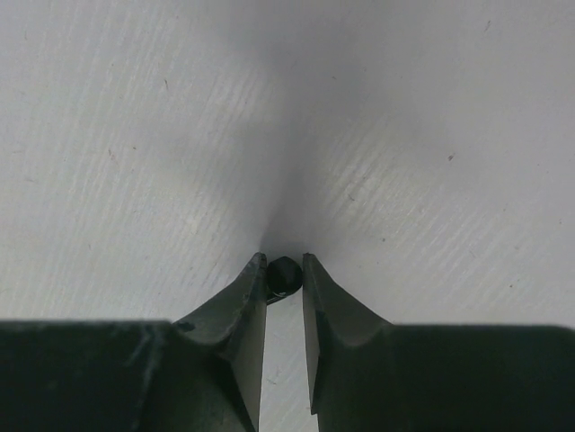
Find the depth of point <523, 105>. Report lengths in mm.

129 millimetres.

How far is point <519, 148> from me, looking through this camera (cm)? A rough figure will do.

14 centimetres.

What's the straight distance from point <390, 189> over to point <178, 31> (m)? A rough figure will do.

0.10 metres.

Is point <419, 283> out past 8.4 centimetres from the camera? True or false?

True.

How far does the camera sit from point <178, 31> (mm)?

120 millimetres.

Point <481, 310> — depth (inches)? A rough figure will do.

6 inches.

